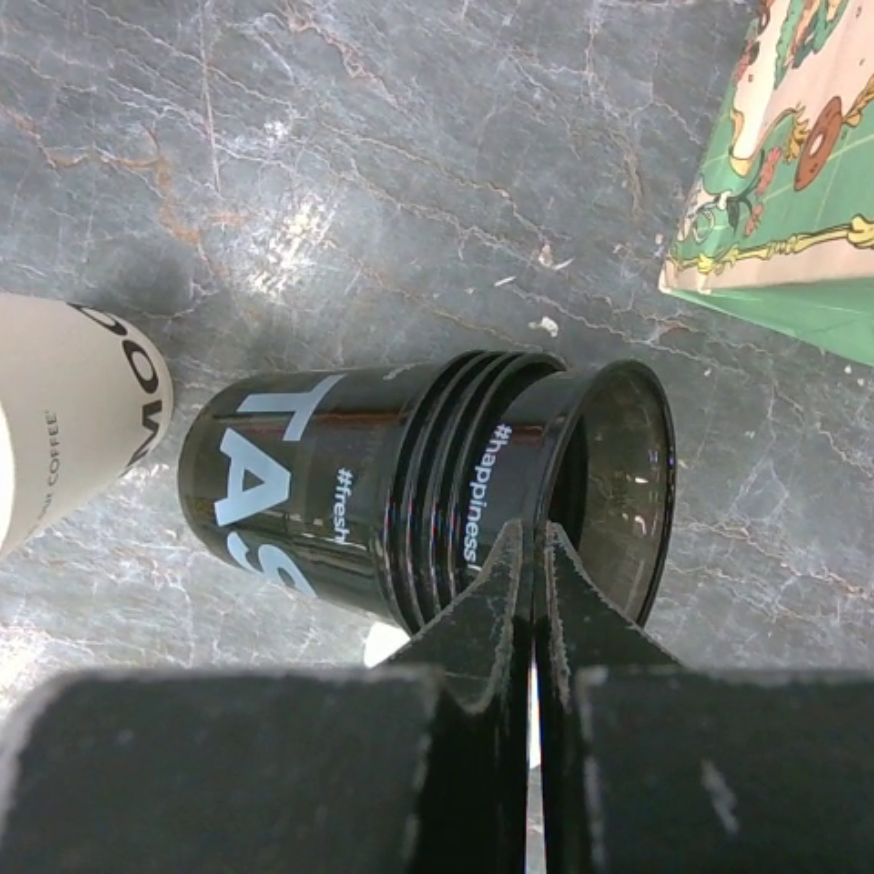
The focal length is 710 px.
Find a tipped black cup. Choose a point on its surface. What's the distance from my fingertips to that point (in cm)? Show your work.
Where the fingertips would meet: pixel (535, 538), depth ≈ 14.9 cm
Tipped black cup: pixel (314, 494), depth ≈ 18.7 cm
Ahead = object depth − fingertip depth = 18.7 − 14.9 = 3.8 cm
Right of the fingertips ≈ -5.9 cm
Down from the fingertips ≈ -0.6 cm
Total distance = √(ahead² + right² + down²) = √(3.8² + (-5.9)² + (-0.6)²) = 7.0 cm
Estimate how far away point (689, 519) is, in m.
0.284
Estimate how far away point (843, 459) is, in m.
0.283
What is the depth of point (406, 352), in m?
0.266
